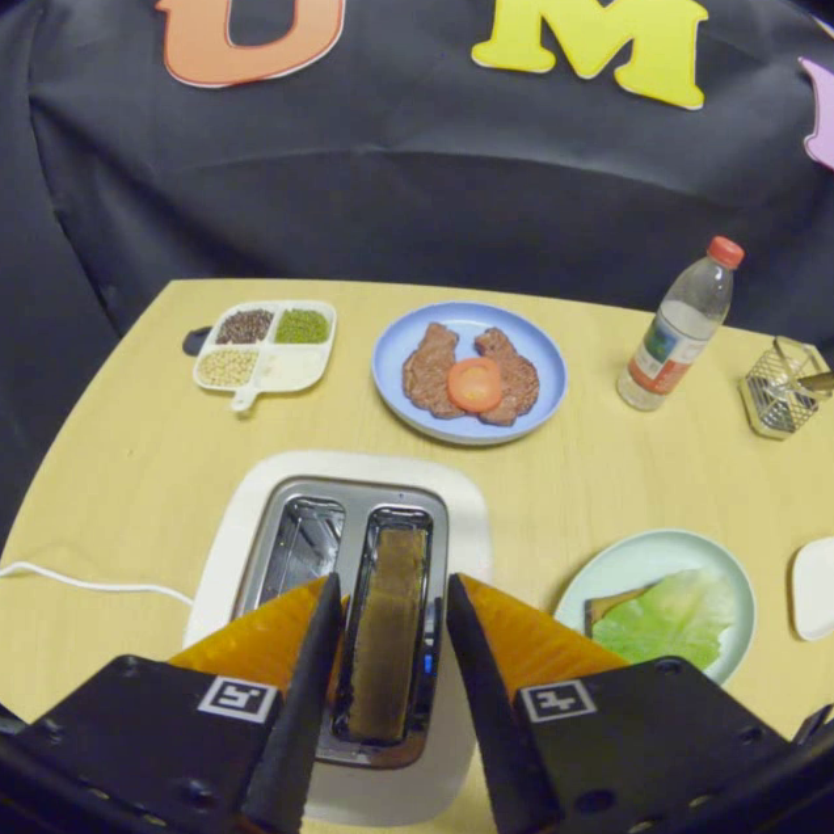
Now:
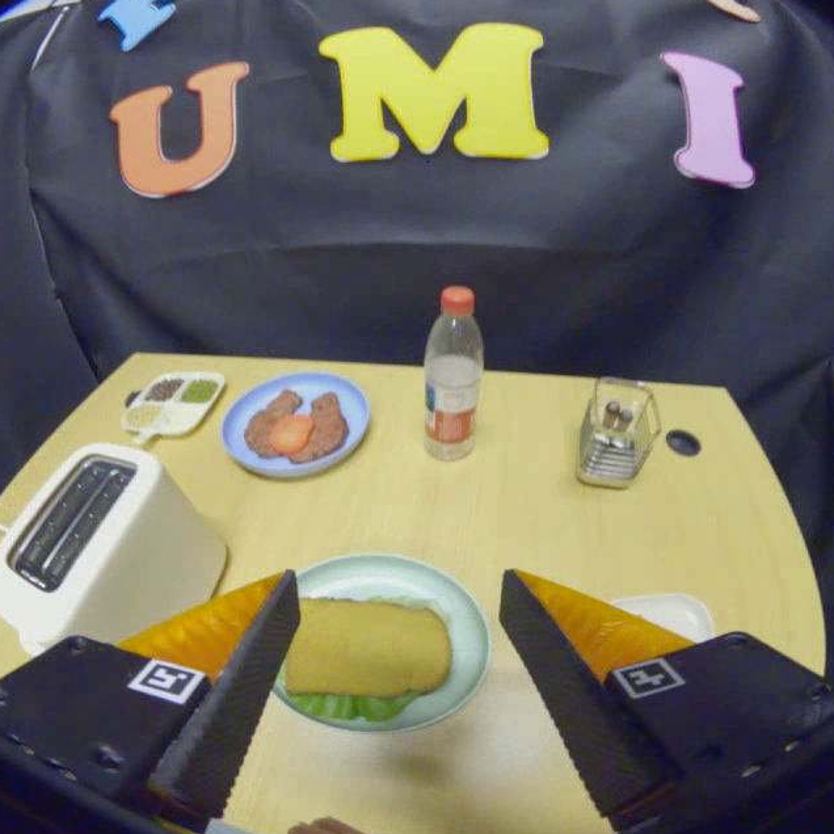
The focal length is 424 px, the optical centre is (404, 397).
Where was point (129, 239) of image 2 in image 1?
[166, 136]
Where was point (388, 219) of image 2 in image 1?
[532, 134]
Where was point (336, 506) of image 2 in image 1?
[560, 476]
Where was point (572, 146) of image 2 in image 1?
[720, 108]
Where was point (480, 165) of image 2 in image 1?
[637, 103]
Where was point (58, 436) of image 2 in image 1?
[88, 404]
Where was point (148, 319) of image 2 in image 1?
[184, 235]
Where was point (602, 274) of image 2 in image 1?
[724, 226]
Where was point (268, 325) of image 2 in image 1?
[360, 244]
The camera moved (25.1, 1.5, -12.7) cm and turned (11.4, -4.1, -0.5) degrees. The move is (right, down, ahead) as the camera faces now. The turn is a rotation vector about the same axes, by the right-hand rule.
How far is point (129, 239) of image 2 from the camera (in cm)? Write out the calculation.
Match in image 1: (166, 136)
Lens distortion: too large to triangulate
Depth ≈ 68.2 cm
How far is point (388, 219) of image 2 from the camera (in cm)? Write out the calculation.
Match in image 1: (532, 134)
Lens distortion: too large to triangulate
Depth ≈ 66.4 cm
